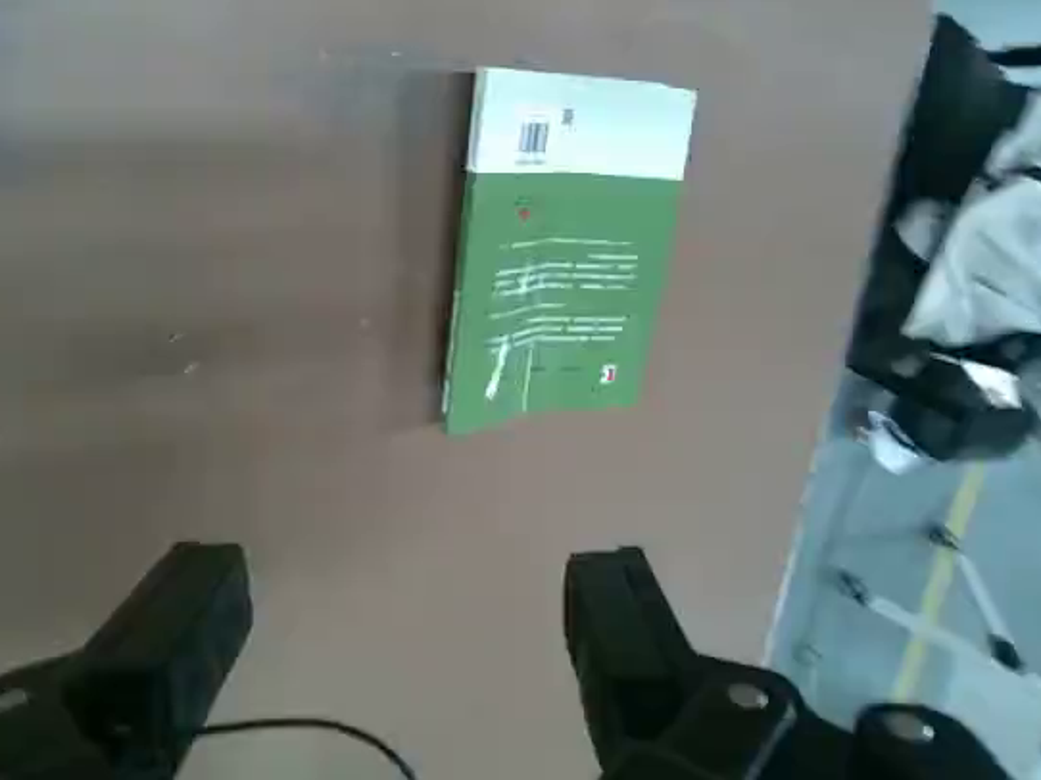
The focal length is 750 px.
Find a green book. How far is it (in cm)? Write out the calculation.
Position in the image: (575, 156)
Endpoints: (552, 410), (586, 78)
Span in the image = √((586 − 552)² + (410 − 78)²) = 334 px
Physical span ≈ 23.5 cm
Distance = focal length × physical span / span in the image = 750 × 23.5 / 334 = 52.8 cm
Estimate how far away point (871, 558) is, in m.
2.54
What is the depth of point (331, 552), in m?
0.53
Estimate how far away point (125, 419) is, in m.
0.43
